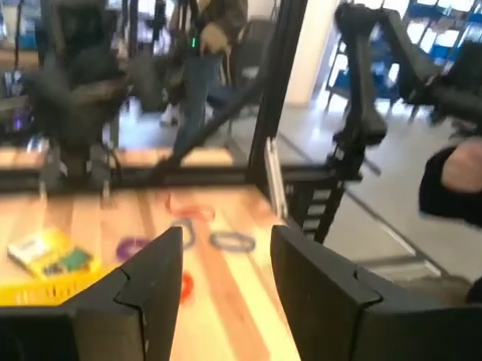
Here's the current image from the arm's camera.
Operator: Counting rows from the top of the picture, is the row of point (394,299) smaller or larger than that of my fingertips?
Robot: larger
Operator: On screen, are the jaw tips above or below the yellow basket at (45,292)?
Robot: above
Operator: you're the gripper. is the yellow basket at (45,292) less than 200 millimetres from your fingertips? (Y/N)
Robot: N
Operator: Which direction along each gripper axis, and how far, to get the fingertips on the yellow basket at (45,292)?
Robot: left 176 millimetres; down 172 millimetres; forward 187 millimetres
